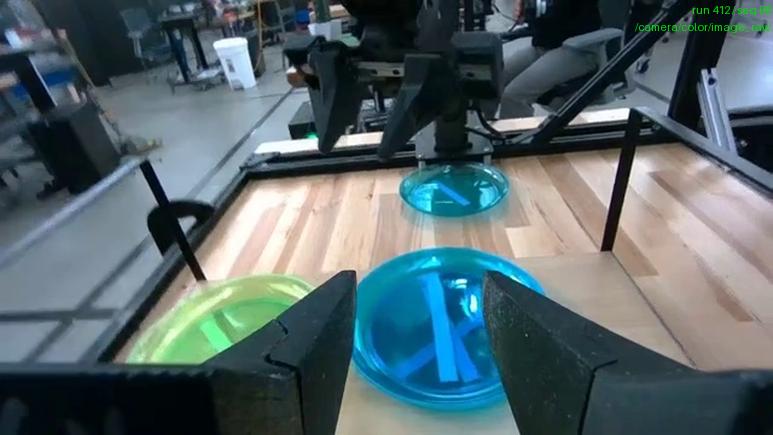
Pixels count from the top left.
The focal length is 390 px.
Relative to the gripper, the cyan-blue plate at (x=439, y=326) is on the right.
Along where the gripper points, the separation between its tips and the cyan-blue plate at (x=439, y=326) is 16.6 cm.
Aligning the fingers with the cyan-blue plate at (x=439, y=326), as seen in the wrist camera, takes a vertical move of 12.9 cm down.
